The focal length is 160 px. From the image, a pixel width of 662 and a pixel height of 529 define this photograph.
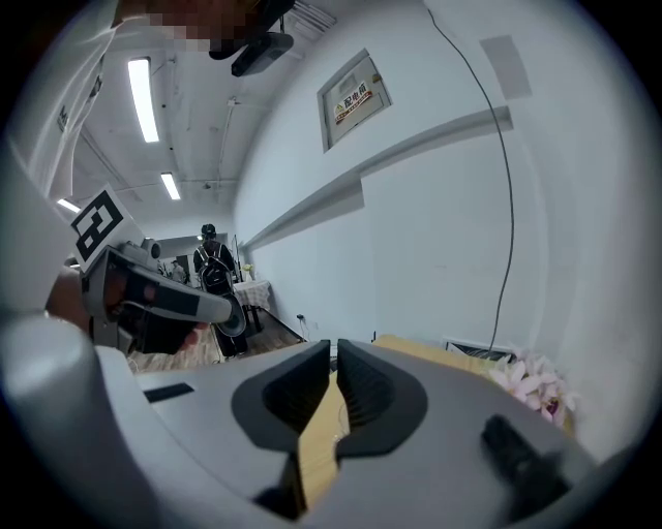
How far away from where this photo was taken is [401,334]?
2.193 ft

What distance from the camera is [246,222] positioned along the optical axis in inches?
106.39

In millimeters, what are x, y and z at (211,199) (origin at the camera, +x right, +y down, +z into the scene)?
(-3508, -1848, 3709)

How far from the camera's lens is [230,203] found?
13.249ft

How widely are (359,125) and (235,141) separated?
280.4cm

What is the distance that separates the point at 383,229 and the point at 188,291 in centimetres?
68.8

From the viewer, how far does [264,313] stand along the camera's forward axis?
3.032m

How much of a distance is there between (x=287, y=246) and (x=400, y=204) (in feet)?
4.646

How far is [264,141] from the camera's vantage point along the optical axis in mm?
1653

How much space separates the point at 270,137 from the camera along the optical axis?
4.860 ft

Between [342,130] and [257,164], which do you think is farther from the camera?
[257,164]

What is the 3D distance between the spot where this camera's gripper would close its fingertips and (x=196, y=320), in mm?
132

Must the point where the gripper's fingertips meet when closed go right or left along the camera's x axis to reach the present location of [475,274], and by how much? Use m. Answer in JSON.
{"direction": "right", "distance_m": 0.488}

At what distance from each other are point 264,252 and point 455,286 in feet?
8.523

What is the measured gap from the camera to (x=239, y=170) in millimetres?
3053

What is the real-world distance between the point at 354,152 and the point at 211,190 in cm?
488.4

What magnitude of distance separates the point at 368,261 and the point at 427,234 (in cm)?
40.2

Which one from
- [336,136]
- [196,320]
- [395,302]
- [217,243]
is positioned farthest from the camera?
[217,243]

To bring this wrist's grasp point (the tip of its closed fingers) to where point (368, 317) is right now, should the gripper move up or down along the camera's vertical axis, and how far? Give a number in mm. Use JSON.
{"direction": "down", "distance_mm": 293}

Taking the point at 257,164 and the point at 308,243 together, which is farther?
the point at 257,164

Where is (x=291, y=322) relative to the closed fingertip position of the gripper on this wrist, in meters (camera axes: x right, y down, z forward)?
(-0.552, 0.769, 1.924)

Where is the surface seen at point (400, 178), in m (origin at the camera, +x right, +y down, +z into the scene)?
(0.281, -0.348, 0.562)

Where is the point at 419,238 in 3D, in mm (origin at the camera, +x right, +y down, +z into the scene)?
(338, -97, 554)

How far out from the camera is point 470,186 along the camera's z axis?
38.0 cm

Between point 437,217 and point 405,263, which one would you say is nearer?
point 437,217

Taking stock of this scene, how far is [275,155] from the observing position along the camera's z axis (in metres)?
1.393

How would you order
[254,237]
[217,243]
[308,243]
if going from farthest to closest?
[254,237] → [217,243] → [308,243]
